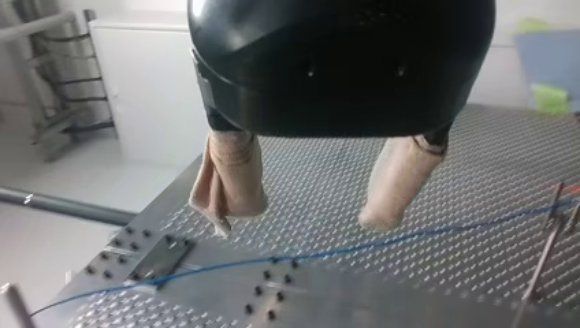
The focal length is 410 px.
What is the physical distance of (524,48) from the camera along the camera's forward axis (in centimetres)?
127.9

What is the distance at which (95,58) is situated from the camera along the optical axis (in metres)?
2.16

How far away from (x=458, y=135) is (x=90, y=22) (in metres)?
1.61

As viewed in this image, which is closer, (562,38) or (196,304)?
(196,304)

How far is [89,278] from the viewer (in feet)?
1.88

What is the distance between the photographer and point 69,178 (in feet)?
6.68

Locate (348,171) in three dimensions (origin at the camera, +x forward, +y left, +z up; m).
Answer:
(0.799, -0.103, 0.011)

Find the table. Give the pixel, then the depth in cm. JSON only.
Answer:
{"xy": [453, 190], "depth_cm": 73.5}

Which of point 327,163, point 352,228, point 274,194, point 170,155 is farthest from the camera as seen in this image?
point 170,155

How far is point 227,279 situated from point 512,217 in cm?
45.8

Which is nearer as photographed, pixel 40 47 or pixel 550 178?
pixel 550 178

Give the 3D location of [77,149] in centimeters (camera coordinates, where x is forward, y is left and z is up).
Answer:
(228.1, 118.9, 15.0)

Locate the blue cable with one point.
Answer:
(328, 253)

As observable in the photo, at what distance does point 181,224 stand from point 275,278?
19.7 centimetres

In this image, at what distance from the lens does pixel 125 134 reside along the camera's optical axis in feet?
6.79

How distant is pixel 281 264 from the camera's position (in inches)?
23.11

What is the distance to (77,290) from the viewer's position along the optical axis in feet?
1.82

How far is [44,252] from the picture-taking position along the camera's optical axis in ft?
5.39

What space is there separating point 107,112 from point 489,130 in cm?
204.8
